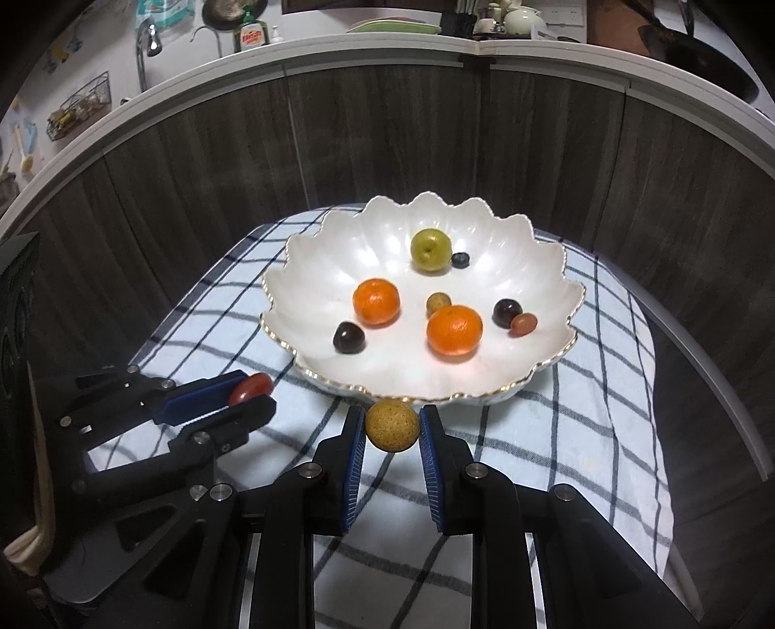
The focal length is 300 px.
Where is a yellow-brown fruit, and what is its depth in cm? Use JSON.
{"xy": [391, 425], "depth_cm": 10.9}
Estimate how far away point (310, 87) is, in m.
0.41
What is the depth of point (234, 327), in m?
0.30
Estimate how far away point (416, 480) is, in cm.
19.1
